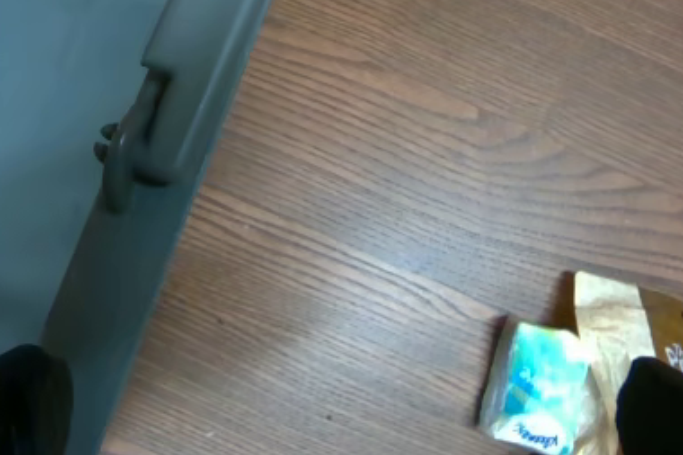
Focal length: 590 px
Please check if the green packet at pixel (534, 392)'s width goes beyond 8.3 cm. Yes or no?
no
